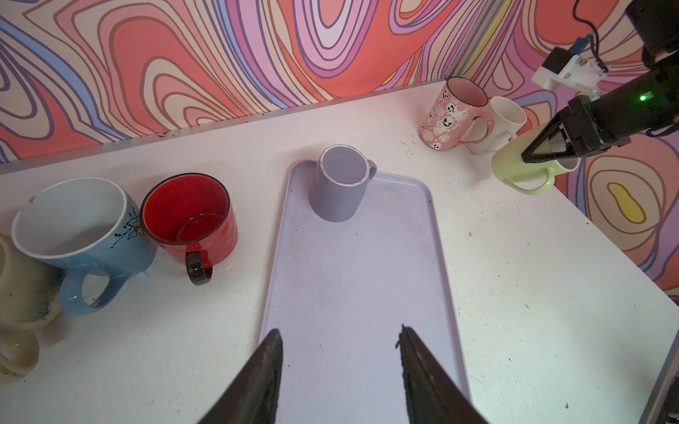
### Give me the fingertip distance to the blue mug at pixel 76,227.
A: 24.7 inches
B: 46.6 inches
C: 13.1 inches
C: 13.1 inches

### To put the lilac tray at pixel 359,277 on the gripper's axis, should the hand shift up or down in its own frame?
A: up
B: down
B: down

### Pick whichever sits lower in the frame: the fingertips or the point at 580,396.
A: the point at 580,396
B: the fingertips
A: the point at 580,396

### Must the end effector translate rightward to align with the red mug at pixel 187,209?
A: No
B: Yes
A: No

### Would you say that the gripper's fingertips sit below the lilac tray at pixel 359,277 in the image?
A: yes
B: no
A: yes

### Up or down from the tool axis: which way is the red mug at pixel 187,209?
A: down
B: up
A: down

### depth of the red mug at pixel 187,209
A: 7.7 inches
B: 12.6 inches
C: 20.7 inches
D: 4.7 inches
B: 12.6 inches

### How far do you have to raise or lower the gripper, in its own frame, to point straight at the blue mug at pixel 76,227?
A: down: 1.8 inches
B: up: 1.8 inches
A: down: 1.8 inches

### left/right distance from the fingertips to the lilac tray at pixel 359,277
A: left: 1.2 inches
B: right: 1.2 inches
B: right: 1.2 inches

